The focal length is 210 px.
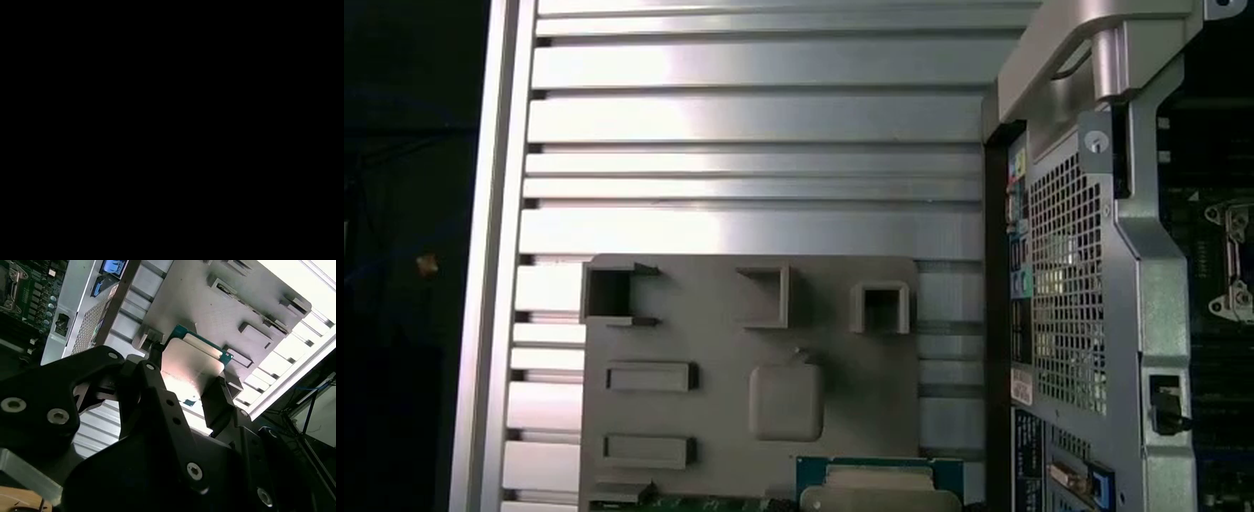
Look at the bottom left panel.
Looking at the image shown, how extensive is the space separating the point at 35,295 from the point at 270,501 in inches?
14.41

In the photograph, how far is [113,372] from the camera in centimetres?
10.5

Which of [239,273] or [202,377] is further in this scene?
[239,273]

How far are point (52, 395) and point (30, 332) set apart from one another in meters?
0.329

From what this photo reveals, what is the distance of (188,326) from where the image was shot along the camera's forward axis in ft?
1.058

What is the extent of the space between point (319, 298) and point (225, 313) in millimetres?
142

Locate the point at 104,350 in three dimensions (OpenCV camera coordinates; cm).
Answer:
(-3.3, -1.8, 10.9)

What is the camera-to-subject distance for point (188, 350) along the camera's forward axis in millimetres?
144

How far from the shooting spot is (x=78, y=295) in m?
0.161

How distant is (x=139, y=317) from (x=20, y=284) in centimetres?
17.3

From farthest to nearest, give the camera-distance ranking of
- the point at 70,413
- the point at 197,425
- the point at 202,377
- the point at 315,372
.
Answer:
the point at 315,372, the point at 197,425, the point at 202,377, the point at 70,413

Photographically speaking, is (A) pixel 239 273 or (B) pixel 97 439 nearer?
(A) pixel 239 273

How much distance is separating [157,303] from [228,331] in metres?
0.123

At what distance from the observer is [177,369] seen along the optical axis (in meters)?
0.148

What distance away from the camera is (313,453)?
44.19 inches

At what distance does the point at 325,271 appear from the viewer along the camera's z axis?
0.959 feet

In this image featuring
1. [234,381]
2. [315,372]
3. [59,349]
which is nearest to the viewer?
[59,349]

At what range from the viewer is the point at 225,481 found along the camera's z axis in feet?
0.238

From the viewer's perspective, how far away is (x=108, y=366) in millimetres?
99

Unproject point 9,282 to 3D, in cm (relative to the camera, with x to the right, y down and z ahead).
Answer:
(-22.4, -14.5, 29.2)

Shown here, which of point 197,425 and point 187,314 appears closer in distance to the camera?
point 187,314

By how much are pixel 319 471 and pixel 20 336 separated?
1.358 metres

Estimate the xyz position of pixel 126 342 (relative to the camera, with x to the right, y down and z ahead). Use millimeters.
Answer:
(-72, -75, 362)
